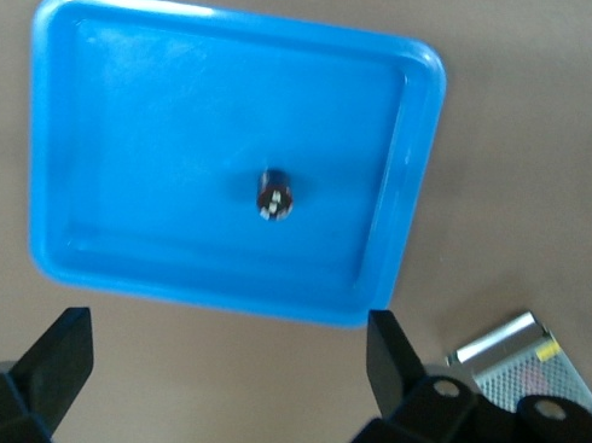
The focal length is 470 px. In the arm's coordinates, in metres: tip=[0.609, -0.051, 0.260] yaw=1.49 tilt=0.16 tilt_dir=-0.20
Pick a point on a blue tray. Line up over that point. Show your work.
Blue tray: at (110, 105)
Spot straight below the gripper: (252, 156)
Offset right in the picture ≈ -0.123 m
Offset up in the picture ≈ 0.048 m
Picture right, in the arm's axes = (cos(yaw), sin(yaw)) = (cos(1.49), sin(1.49)) = (0.081, 0.997)
Picture up, in the arm's axes = (-sin(yaw), cos(yaw)) = (-0.997, 0.081)
Move = offset right · picture right + offset up · picture up = -0.123 · (0.081, 0.997) + 0.048 · (-0.997, 0.081) = (-0.058, -0.119) m
Target = tip + move = (0.609, -0.051) + (-0.058, -0.119) = (0.551, -0.170) m
Distance to move = √((-0.058)² + (-0.119)²) = 0.132 m
Already lined up (within 0.02 m)? 0.132 ≥ 0.02, so no
